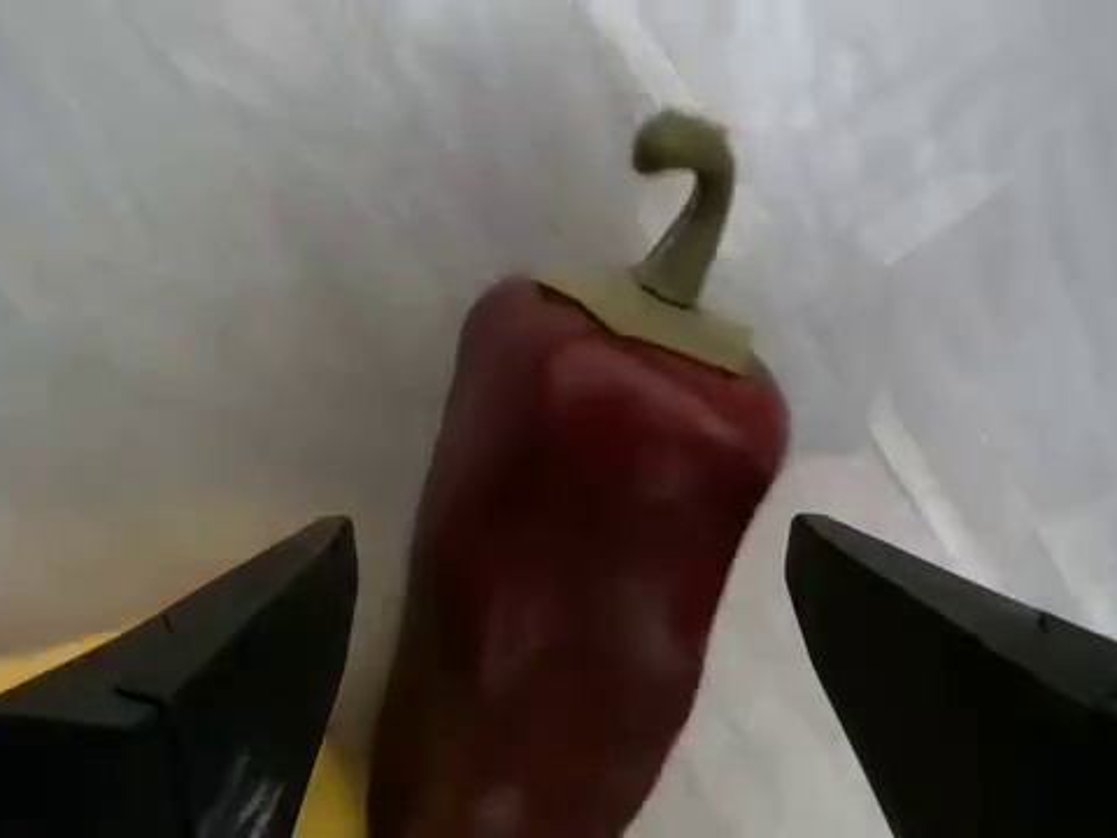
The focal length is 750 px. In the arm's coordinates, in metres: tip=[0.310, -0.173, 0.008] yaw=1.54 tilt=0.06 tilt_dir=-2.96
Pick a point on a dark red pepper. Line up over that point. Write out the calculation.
Dark red pepper: pixel (599, 536)
Where the gripper would land: (574, 553)
Offset right in the picture ≈ 0.001 m
Offset up in the picture ≈ 0.014 m
Picture right, in the arm's axes = (cos(yaw), sin(yaw)) = (cos(1.54), sin(1.54)) = (0.031, 1.000)
Picture up, in the arm's axes = (-sin(yaw), cos(yaw)) = (-1.000, 0.031)
Move = offset right × picture right + offset up × picture up = 0.001 × (0.031, 1.000) + 0.014 × (-1.000, 0.031) = (-0.014, 0.001) m
Goal = tip + move = (0.310, -0.173) + (-0.014, 0.001) = (0.296, -0.172) m
Length of the move = √((-0.014)² + 0.001²) = 0.014 m
Lined up already (within 0.02 m)? 0.014 < 0.02, so yes
